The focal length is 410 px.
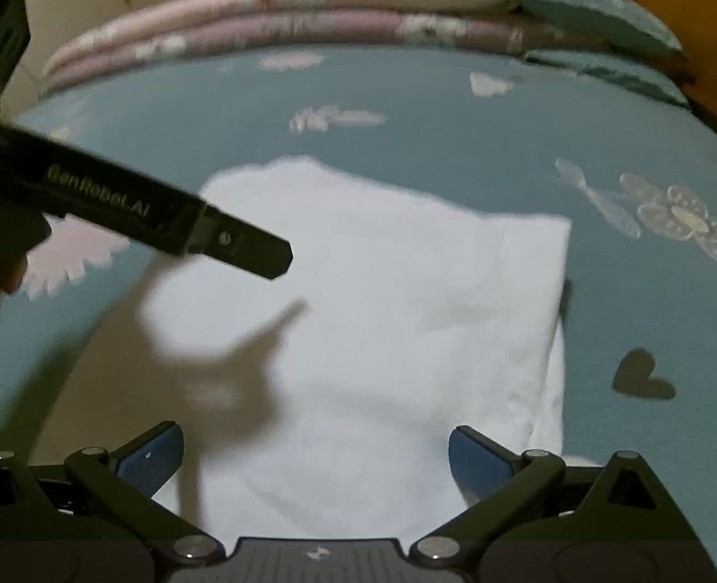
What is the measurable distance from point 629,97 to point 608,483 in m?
0.866

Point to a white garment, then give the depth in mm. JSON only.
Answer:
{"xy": [377, 328], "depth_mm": 182}

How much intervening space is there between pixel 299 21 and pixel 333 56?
0.830ft

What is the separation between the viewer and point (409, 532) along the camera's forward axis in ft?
0.393

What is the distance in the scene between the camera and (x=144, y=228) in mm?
115

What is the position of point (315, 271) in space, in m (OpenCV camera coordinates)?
(-0.022, -0.010, 0.214)

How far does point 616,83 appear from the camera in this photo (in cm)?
69.9

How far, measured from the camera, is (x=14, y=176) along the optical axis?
3.50 inches

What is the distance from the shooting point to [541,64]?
74.8cm

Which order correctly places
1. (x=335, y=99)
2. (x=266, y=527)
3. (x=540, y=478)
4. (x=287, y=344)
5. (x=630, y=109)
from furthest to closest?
(x=630, y=109)
(x=335, y=99)
(x=287, y=344)
(x=266, y=527)
(x=540, y=478)

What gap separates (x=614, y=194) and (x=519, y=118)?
17.8 cm

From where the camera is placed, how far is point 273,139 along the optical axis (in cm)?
40.6

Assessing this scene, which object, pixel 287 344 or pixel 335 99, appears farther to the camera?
pixel 335 99

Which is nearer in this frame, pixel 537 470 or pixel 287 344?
pixel 537 470

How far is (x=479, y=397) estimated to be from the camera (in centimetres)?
15.4

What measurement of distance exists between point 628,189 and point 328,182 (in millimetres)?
292

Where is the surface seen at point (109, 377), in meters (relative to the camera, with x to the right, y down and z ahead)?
(-0.118, 0.040, 0.169)

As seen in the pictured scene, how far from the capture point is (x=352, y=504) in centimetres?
12.8
